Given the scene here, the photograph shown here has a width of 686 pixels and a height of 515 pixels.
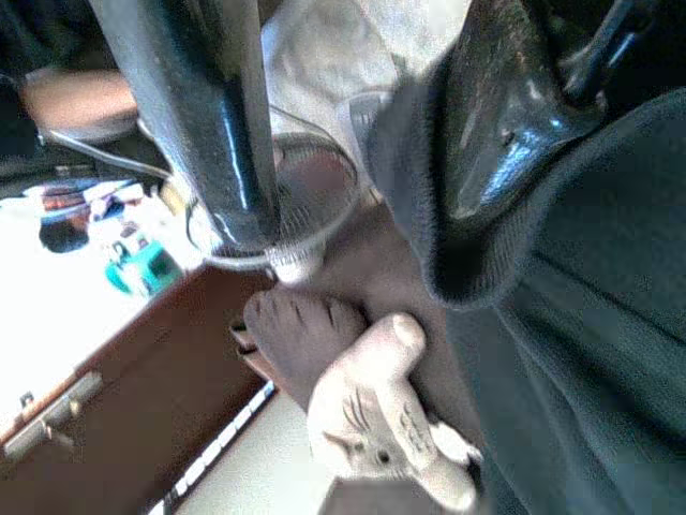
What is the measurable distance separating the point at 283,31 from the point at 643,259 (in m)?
1.136

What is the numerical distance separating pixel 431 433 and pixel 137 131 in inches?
37.39

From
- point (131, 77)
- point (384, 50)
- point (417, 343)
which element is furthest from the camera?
point (384, 50)

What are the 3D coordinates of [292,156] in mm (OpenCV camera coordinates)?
(-100, -209, 848)

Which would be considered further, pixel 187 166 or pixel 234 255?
pixel 234 255

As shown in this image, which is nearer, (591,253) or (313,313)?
(591,253)

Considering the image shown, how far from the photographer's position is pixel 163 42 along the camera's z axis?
6.2 cm

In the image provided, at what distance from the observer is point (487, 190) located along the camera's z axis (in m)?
0.069

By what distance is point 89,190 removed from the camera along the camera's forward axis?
1122 mm

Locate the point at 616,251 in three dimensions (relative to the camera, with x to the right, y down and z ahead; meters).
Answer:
(0.049, -0.002, 0.077)

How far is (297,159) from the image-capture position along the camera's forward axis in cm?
84.3

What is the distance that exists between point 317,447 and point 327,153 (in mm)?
570

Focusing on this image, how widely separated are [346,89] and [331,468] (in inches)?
32.78

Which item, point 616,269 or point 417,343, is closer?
point 616,269

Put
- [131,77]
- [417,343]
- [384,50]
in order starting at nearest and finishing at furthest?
[131,77], [417,343], [384,50]

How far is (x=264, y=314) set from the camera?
868mm

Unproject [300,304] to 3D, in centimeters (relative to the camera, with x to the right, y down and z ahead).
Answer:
(-8.1, 8.0, 82.8)

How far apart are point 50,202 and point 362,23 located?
0.838 m

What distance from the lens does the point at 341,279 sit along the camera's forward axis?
2.843ft

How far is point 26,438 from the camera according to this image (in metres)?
1.243

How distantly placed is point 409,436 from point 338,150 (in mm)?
562

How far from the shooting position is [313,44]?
1.014 metres

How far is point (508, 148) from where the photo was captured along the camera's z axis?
0.204 ft
